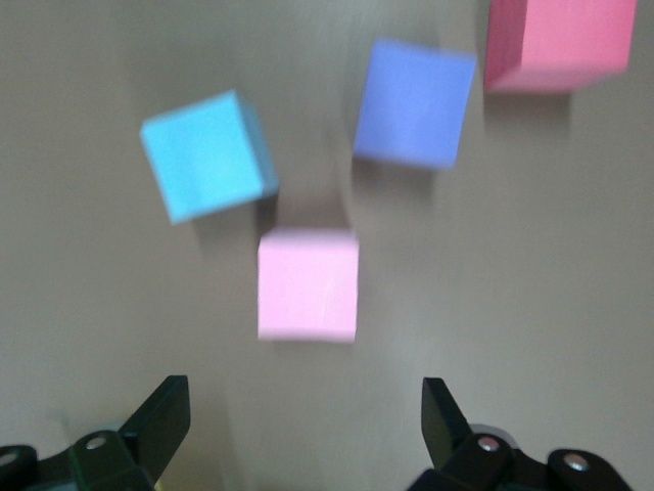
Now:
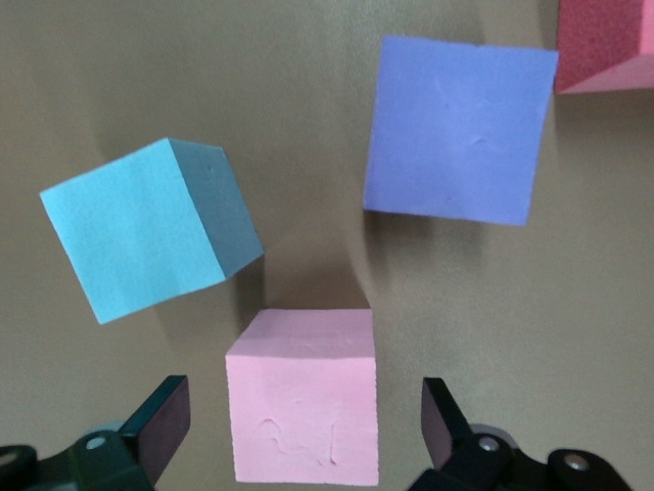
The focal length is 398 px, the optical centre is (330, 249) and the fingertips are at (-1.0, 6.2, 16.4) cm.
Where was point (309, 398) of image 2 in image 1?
[314, 272]
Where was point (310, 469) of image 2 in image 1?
[310, 319]
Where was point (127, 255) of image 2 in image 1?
[197, 173]
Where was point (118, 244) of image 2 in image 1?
[192, 165]
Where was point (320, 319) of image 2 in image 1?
[318, 232]
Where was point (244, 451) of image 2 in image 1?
[268, 307]
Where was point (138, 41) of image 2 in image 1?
[197, 30]
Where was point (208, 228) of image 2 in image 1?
[254, 156]
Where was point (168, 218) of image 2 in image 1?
[228, 148]
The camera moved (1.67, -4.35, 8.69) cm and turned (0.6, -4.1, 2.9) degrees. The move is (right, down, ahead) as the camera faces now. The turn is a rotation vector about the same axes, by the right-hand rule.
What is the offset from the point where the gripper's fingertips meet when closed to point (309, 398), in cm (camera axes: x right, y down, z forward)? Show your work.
In image 1: (314, 272)
Lens distortion: small
With the camera's turn undone = (314, 272) rotated by (-0.6, 4.1, -2.9) degrees = (344, 276)
Shift in y = 276 − 398 = -122 px
Pixels from centre = 276 − 249 = 27 px
Depth = (focal length × move down − pixels from centre × move ahead) ÷ shift = (398 × (-4.35) − 27 × 8.69) ÷ (-122) = (-1731.3 − 234.63) ÷ (-122) = -1965.93 ÷ (-122) = 16.1 cm
Right of the camera = (x − centre x) × depth ÷ focal length = (309 − 330) × 16.1 ÷ 398 = -0.8 cm
Down from the camera = (y − centre y) × depth ÷ focal length = (398 − 249) × 16.1 ÷ 398 = 6.0 cm
From the fingertips = (right, down, depth) − fingertips = (-0.8, 6.0, 16.1) − (-1.0, 6.2, 16.4) = (0.2, -0.2, -0.3) cm
Between the fingers? yes
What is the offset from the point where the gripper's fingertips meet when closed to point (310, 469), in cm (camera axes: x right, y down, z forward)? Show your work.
In image 1: (310, 319)
Lens distortion: small
With the camera's turn undone = (310, 319) rotated by (-0.6, 4.1, -2.9) degrees = (342, 323)
Shift in y = 323 − 469 = -146 px
Pixels from centre = 323 − 249 = 74 px
Depth = (focal length × move down − pixels from centre × move ahead) ÷ shift = (398 × (-4.35) − 74 × 8.69) ÷ (-146) = (-1731.3 − 643.06) ÷ (-146) = -2374.36 ÷ (-146) = 16.3 cm
Right of the camera = (x − centre x) × depth ÷ focal length = (310 − 330) × 16.3 ÷ 398 = -0.8 cm
Down from the camera = (y − centre y) × depth ÷ focal length = (469 − 249) × 16.3 ÷ 398 = 9.0 cm
From the fingertips = (right, down, depth) − fingertips = (-0.8, 9.0, 16.3) − (-1.0, 6.2, 16.4) = (0.2, 2.8, -0.1) cm
Between the fingers? no
